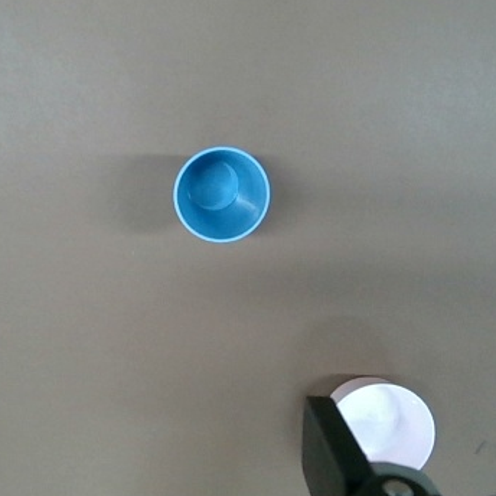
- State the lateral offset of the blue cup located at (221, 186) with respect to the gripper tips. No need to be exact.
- 0.06 m to the right to line up with the blue cup located at (221, 186).
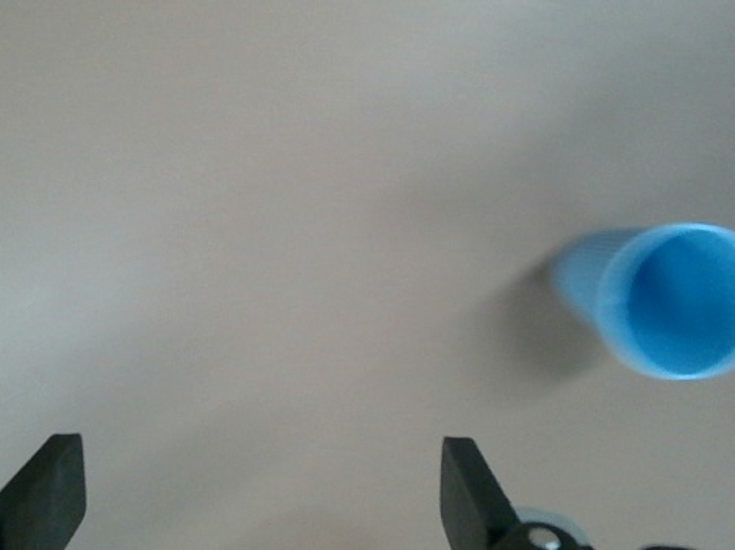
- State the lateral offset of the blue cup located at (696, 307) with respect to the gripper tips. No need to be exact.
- 0.24 m to the right to line up with the blue cup located at (696, 307).
